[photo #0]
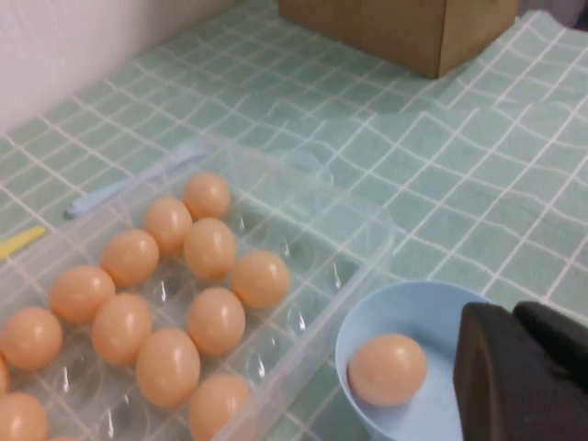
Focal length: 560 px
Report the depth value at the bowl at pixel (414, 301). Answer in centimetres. approx. 40.1 cm
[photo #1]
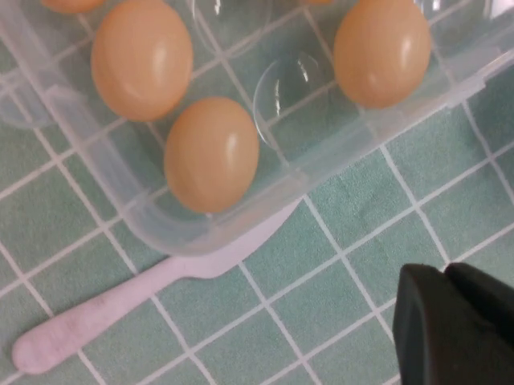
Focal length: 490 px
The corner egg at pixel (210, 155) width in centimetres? approx. 4.1 cm
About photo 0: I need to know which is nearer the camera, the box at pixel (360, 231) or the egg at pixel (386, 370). the egg
